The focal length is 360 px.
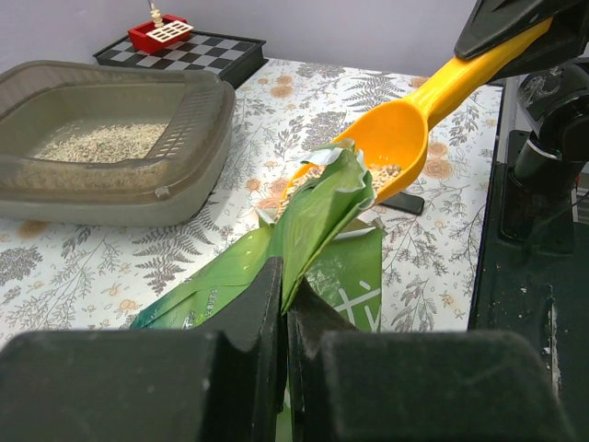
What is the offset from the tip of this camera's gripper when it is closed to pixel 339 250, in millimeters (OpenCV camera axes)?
(29, -4, 43)

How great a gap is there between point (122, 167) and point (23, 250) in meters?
0.19

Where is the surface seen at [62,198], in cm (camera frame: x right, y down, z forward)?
(-25.0, -2.9, 39.7)

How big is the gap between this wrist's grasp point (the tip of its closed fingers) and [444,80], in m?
0.18

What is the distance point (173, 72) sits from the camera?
0.53 m

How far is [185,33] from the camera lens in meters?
0.68

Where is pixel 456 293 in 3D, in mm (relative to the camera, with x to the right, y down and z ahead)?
(166, 68, 352)

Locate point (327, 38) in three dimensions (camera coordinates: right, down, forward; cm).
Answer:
(7.6, -35.5, 68.5)

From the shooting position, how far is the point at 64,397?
0.099ft

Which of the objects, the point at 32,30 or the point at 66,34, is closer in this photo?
the point at 32,30

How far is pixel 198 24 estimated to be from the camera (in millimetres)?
768

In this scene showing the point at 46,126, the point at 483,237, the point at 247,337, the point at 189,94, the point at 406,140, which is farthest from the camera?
the point at 46,126

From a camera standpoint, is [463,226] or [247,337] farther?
[463,226]

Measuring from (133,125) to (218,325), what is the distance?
593mm

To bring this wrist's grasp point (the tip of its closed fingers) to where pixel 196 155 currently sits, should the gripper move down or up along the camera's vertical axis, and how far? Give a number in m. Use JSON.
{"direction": "up", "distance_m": 0.096}

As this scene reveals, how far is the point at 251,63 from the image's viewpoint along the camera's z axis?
673mm

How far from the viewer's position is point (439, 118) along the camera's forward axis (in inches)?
9.60

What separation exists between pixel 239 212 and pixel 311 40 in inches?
17.16

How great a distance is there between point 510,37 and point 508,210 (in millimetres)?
235

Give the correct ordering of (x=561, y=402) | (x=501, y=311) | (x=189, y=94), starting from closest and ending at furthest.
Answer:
(x=561, y=402) < (x=501, y=311) < (x=189, y=94)

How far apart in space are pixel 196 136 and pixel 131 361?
42.0cm

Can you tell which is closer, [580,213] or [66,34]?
[580,213]

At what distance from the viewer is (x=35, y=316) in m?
0.38

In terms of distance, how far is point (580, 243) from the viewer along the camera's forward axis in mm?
376

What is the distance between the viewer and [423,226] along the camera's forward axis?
0.41 m

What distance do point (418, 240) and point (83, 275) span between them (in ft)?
1.24

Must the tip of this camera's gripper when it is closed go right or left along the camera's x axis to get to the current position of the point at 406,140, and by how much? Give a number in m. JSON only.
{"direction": "right", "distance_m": 0.083}
